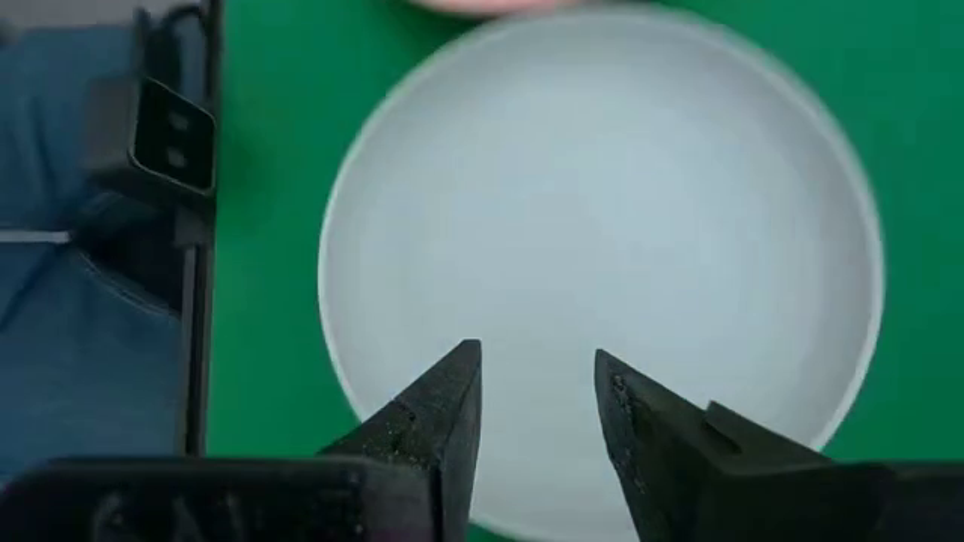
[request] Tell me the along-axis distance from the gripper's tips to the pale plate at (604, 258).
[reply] 3.3 in
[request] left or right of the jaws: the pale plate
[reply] Right
